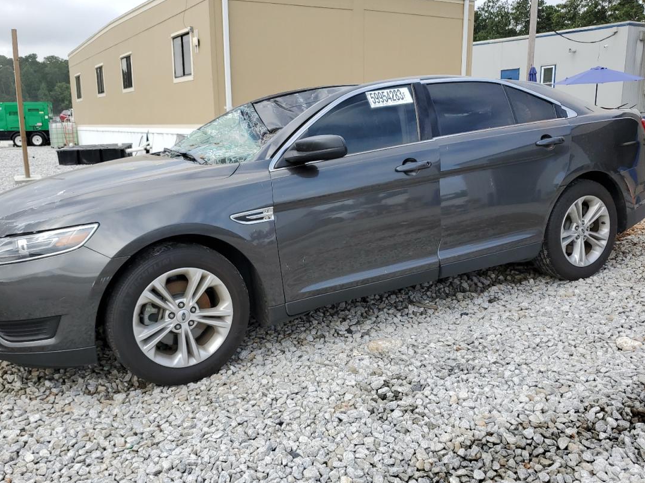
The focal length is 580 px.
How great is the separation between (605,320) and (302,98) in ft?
8.01

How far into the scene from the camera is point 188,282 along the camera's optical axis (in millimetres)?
3002

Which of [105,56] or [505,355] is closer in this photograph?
[505,355]

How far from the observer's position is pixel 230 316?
10.3ft

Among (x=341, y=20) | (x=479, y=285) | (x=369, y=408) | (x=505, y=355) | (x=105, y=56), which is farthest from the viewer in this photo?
(x=105, y=56)

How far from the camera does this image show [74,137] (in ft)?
78.8

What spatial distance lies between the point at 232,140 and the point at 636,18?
4750 centimetres

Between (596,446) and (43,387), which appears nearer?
(596,446)

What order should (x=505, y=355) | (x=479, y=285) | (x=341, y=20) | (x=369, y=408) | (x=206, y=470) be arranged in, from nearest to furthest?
(x=206, y=470)
(x=369, y=408)
(x=505, y=355)
(x=479, y=285)
(x=341, y=20)

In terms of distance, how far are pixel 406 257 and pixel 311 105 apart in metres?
1.12

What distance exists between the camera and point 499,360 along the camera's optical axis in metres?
3.31

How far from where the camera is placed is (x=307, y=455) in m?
2.52

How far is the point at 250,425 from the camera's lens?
2.76 meters

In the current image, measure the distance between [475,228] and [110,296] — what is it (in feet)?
7.64

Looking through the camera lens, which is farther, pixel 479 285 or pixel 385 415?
pixel 479 285

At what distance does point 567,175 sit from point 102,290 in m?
3.25

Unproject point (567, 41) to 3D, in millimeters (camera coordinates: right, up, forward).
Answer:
(9188, 7539, 22109)

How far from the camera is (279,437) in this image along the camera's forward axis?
265 cm

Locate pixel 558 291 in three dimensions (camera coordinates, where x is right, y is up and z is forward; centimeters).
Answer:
(173, -37, 434)

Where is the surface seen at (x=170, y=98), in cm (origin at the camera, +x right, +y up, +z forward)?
(-365, 344, 1383)

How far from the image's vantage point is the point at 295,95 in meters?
4.01

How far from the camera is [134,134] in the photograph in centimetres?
1661

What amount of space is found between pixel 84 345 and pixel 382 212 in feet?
5.92
